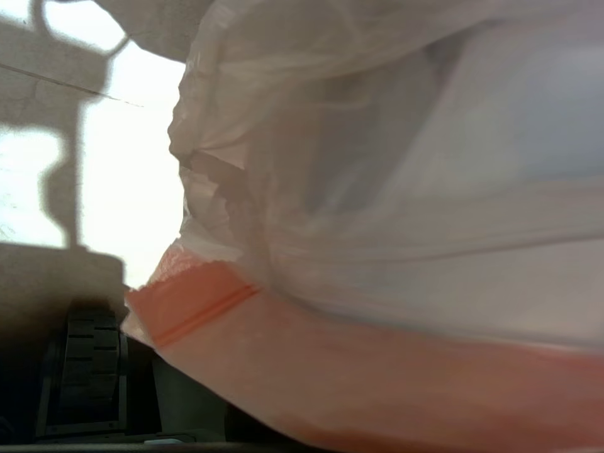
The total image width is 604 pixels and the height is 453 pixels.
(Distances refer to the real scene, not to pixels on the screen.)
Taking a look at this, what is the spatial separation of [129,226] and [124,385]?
0.170m

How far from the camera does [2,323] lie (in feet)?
1.514

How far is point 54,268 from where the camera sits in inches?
16.88

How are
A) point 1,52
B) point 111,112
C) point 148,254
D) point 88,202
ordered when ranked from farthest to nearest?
point 148,254 → point 88,202 → point 111,112 → point 1,52

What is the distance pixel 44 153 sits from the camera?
0.339 meters

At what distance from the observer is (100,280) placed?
0.461 m

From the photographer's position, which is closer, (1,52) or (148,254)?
(1,52)

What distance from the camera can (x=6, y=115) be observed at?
0.308 metres

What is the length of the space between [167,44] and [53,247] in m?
0.243

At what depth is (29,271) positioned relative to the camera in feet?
1.382

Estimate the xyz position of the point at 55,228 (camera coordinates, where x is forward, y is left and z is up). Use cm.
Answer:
(39.4, 24.5, -0.1)

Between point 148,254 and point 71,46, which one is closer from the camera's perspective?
point 71,46

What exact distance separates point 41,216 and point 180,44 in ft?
0.702

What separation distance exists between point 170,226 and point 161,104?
0.465 feet

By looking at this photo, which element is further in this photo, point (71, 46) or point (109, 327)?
point (109, 327)

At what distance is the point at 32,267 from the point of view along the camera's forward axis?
41.8 centimetres

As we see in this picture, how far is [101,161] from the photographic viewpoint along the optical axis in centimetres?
35.9

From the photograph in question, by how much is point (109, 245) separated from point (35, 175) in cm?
10.8

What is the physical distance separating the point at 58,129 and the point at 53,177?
49mm

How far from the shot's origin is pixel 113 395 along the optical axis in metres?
0.412

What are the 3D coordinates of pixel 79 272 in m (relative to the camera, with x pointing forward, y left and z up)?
(0.443, 0.248, -0.051)

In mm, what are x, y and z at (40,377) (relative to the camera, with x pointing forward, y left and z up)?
(405, 269, -156)

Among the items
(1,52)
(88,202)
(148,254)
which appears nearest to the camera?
(1,52)
